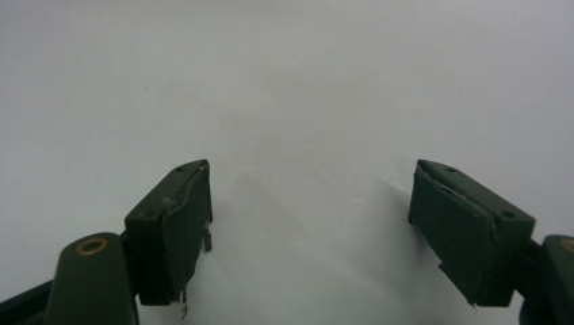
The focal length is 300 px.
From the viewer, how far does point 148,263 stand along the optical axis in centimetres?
6.3

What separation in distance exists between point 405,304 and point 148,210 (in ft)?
0.274

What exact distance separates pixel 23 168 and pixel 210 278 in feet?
0.299

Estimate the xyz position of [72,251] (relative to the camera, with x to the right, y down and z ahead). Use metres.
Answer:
(-0.043, 0.018, 0.059)

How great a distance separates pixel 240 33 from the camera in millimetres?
161

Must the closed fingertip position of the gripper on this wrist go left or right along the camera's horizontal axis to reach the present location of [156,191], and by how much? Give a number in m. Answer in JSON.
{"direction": "left", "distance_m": 0.041}

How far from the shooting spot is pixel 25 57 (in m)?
0.151

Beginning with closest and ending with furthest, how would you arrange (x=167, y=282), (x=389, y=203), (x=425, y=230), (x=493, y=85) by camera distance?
(x=167, y=282), (x=425, y=230), (x=389, y=203), (x=493, y=85)

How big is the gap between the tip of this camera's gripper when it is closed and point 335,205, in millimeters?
14

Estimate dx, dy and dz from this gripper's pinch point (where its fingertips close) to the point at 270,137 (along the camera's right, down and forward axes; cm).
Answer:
(-1.6, -1.7, 1.6)

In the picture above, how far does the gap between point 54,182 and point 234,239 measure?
76 mm

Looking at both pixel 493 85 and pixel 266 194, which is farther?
pixel 493 85

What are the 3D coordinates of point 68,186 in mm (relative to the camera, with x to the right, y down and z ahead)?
(-86, 9, 115)

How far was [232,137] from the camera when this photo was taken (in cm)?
12.7

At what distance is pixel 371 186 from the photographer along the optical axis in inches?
4.61

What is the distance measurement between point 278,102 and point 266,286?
0.262 feet

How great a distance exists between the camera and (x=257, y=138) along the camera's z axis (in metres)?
0.127

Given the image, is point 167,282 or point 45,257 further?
point 45,257

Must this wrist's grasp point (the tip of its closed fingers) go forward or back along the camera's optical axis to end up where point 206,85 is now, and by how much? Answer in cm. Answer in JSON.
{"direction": "forward", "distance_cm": 2.9}

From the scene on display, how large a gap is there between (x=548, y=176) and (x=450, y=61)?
0.232 ft

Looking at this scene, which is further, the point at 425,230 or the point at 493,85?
the point at 493,85

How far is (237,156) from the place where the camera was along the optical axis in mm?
122

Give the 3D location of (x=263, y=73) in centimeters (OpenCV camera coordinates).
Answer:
(-1.2, -4.4, 14.6)

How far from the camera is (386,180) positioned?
0.388 feet

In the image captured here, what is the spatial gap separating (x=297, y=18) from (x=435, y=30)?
0.256 ft

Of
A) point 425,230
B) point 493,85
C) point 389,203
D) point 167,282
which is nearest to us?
point 167,282

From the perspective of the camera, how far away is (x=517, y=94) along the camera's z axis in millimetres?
144
